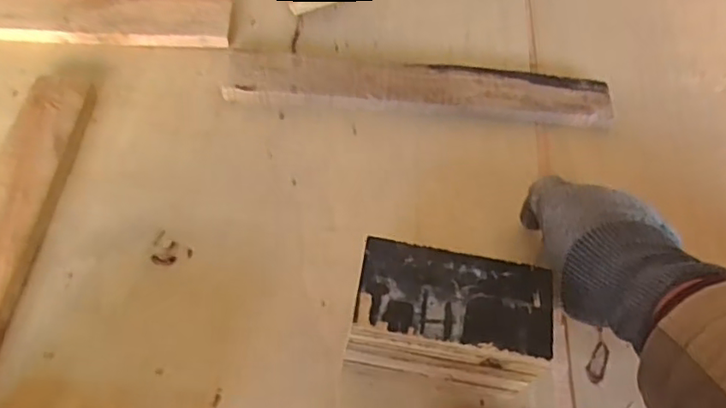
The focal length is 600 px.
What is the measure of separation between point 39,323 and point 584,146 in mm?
456

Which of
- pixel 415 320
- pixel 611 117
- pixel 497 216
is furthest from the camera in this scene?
pixel 611 117

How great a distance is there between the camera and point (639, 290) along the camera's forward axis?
13.40 inches

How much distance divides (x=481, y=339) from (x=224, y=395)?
0.174 metres

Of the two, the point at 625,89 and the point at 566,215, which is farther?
the point at 625,89

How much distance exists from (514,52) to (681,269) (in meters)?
0.317

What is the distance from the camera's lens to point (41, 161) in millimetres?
465

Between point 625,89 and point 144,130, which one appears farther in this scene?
point 625,89

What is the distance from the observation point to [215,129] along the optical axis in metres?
0.516

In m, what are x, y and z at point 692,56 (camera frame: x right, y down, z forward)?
(0.330, -0.148, 0.606)

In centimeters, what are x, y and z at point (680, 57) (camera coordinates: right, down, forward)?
(31.7, -14.7, 60.4)

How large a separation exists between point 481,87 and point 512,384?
26.8cm

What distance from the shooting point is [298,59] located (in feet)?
1.804

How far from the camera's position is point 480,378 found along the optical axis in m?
0.391

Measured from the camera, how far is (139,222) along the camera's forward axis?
46.0cm

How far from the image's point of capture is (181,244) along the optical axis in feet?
1.489

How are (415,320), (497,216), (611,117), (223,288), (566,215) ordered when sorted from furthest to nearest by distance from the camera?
(611,117)
(497,216)
(223,288)
(566,215)
(415,320)

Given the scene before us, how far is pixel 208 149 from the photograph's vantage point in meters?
0.503

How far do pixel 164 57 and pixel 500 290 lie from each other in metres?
0.373

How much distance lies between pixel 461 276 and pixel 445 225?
0.118 meters

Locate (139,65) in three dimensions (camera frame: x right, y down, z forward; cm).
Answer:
(-20.1, -12.4, 54.3)

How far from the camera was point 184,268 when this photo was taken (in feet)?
1.464
